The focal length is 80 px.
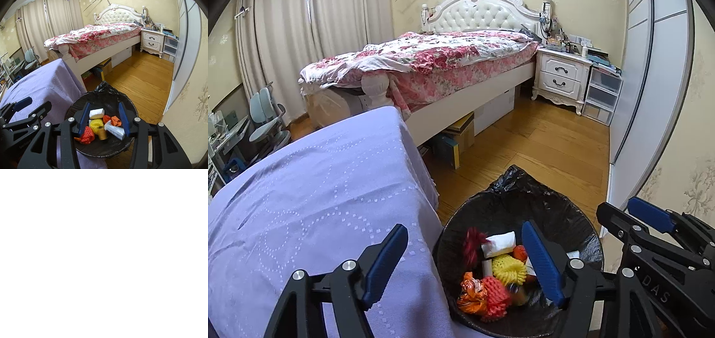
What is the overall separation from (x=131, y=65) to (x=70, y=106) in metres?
1.21

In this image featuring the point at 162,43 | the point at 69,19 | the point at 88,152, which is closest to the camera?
the point at 88,152

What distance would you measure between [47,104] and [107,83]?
0.847 ft

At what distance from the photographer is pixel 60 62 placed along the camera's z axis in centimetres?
34.9

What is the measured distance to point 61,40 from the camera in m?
0.51

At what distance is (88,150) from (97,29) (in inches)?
49.04

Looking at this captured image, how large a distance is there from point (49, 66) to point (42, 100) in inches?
9.51

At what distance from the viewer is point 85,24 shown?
8.572 ft

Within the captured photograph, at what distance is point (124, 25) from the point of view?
1129 millimetres

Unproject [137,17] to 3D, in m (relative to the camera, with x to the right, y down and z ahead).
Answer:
(0.841, -1.662, 1.374)

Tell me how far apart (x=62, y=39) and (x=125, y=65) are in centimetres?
104.3

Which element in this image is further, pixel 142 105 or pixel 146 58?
pixel 146 58

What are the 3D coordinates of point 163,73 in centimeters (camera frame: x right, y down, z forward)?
(96.4, -18.7, 105.0)

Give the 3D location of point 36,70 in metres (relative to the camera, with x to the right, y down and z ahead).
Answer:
(-0.416, -0.087, 0.364)

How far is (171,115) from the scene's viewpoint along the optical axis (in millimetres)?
342

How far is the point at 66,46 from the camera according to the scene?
55.5 cm

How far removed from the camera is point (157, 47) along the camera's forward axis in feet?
4.19

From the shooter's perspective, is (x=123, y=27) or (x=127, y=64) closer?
(x=123, y=27)

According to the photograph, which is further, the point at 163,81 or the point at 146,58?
the point at 146,58

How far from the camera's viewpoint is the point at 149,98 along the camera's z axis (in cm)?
79.0

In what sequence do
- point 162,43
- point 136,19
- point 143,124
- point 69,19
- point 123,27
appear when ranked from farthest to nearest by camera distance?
1. point 69,19
2. point 136,19
3. point 162,43
4. point 123,27
5. point 143,124

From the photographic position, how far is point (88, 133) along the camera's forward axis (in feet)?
0.83

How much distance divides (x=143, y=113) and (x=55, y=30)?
10.573 feet
